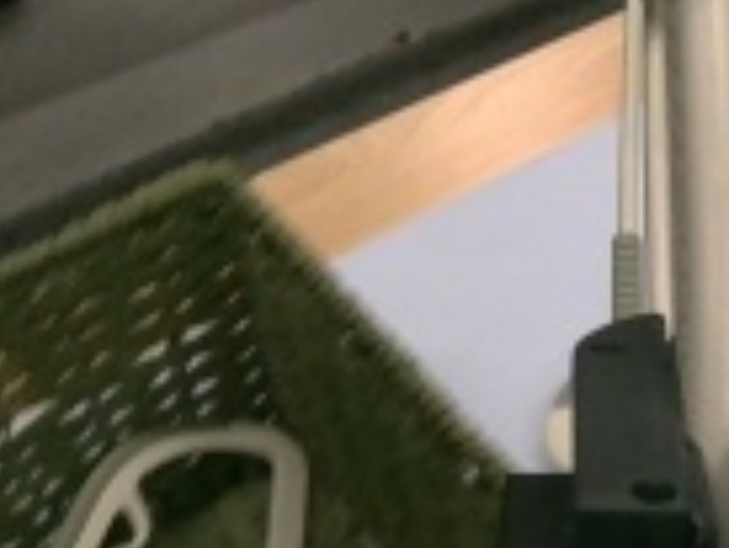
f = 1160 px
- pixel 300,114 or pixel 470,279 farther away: pixel 300,114
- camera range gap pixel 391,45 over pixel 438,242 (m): 1.26
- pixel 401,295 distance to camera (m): 0.48
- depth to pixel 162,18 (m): 1.87
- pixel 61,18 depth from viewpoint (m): 1.90
